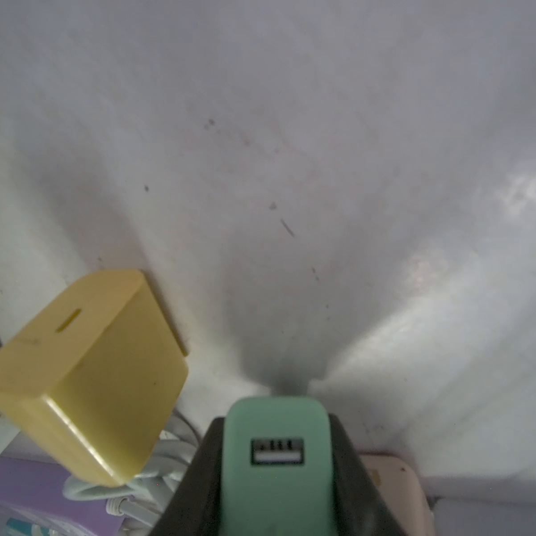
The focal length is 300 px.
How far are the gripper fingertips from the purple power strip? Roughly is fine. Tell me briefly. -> Distance from the claw tips to the purple power strip is estimated at 31 cm.
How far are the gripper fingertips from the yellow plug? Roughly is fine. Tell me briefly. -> Distance from the claw tips to the yellow plug is estimated at 6 cm.
